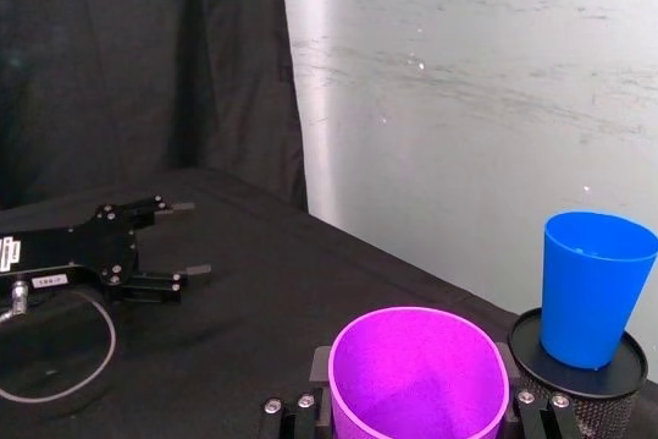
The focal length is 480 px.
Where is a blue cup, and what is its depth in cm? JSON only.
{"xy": [598, 259], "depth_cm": 25.4}
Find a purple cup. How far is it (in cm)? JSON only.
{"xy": [416, 376], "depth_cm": 16.5}
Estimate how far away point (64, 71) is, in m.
0.728
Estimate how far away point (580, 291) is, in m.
0.268
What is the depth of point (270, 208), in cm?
72.9
